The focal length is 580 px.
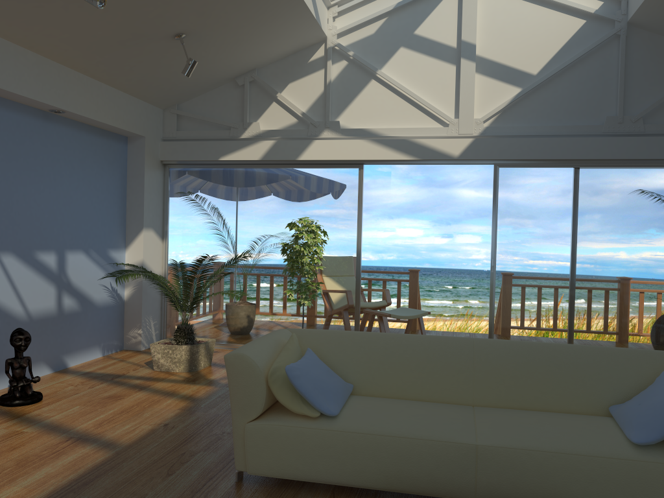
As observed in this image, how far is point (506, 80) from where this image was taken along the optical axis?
5510 millimetres

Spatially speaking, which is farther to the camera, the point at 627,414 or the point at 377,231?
the point at 377,231

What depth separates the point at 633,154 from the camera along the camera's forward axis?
17.0 feet

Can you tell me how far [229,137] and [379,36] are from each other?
1.85 m

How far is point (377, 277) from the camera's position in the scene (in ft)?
40.2

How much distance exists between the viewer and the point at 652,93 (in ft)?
17.2

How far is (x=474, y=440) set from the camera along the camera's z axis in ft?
8.42

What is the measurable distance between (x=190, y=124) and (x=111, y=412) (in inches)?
133

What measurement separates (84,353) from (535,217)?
174 inches

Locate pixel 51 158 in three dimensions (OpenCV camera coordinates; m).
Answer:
(-2.36, -0.76, 4.83)

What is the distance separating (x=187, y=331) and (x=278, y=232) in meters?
1.46

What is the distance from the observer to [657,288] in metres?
5.23

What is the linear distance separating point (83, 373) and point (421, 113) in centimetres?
393

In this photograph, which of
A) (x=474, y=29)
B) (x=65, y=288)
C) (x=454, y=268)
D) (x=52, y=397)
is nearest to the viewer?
(x=52, y=397)

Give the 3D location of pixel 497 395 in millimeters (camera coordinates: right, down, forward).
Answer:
(897, 795, 3113)

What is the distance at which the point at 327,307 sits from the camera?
594cm

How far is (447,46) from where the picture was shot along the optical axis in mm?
5621

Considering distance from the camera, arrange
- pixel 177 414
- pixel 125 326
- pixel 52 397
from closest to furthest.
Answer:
1. pixel 177 414
2. pixel 52 397
3. pixel 125 326

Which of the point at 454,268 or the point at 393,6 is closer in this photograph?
the point at 393,6

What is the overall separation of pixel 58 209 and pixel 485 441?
403 centimetres

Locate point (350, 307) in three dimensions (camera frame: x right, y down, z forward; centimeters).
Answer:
(19, 59, 589)

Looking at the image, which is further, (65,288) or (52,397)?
(65,288)

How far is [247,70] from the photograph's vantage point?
596cm
